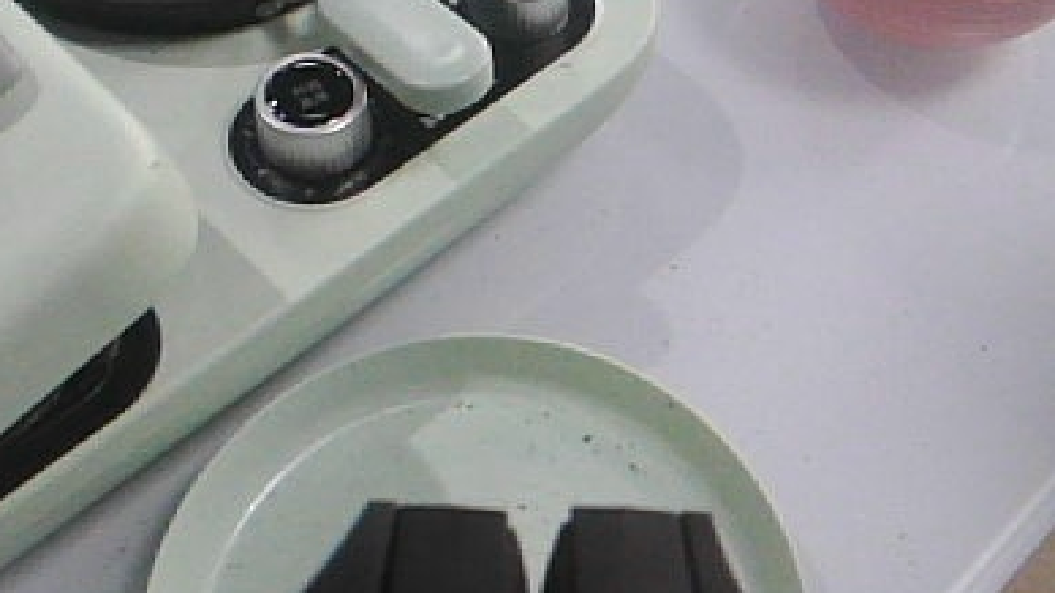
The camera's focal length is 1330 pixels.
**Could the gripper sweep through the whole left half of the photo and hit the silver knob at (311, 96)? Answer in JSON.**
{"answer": "yes"}

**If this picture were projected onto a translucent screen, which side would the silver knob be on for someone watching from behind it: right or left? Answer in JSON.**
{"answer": "right"}

